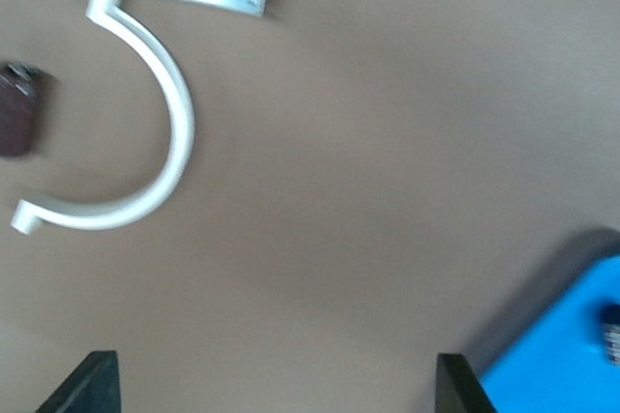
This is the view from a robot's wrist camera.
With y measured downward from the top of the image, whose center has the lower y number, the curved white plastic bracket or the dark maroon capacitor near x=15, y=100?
the dark maroon capacitor
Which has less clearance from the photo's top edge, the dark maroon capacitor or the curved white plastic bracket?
the dark maroon capacitor
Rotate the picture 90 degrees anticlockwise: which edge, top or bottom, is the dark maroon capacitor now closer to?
bottom
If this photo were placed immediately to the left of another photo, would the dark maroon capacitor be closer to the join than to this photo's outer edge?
no
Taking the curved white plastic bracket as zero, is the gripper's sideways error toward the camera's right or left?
right
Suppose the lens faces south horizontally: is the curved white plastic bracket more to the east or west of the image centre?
east
